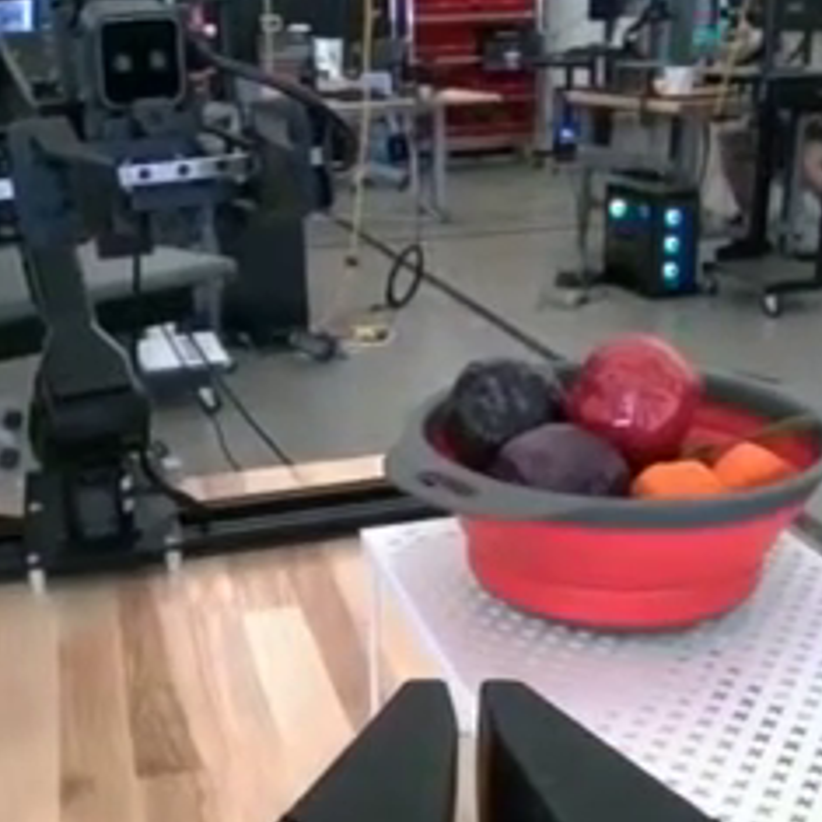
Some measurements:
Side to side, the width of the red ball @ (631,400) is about 5.5 centimetres.
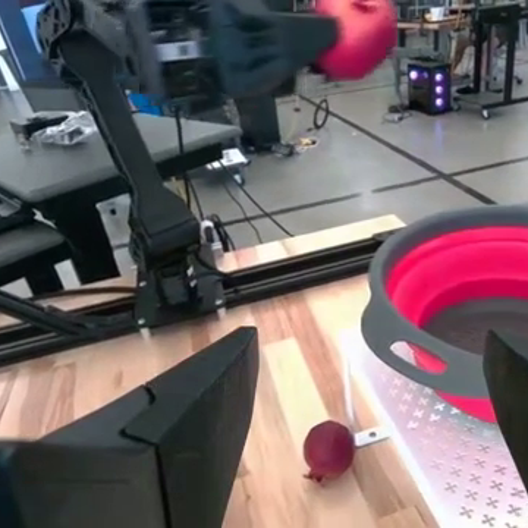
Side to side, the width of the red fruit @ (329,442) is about 4.5 centimetres.
